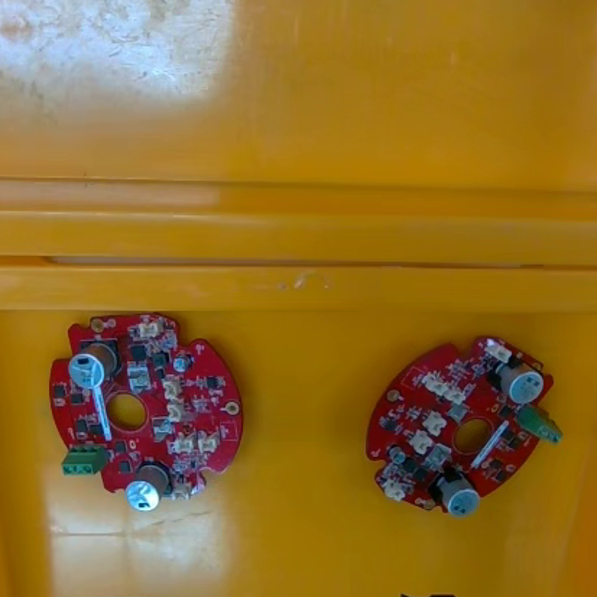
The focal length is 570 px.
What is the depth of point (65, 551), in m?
0.296
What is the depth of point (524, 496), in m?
0.294
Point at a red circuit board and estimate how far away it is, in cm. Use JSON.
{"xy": [415, 434], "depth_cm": 26.3}
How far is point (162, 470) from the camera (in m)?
0.266
